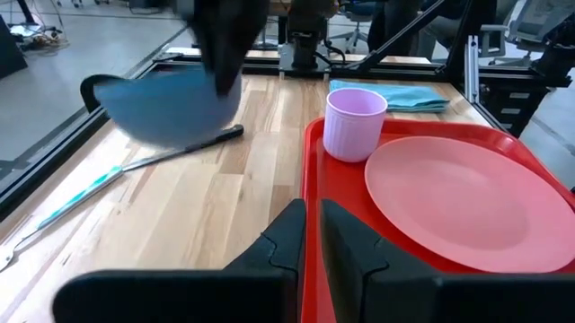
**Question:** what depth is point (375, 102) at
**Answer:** About 17.0 inches.

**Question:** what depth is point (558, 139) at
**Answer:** About 80.1 inches.

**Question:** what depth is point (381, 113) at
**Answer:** About 15.8 inches.

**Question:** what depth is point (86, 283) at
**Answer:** About 1.3 inches.

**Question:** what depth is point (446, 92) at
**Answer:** About 26.4 inches.

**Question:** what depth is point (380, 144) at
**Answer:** About 19.4 inches.

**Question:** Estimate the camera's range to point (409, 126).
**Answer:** About 20.5 inches.

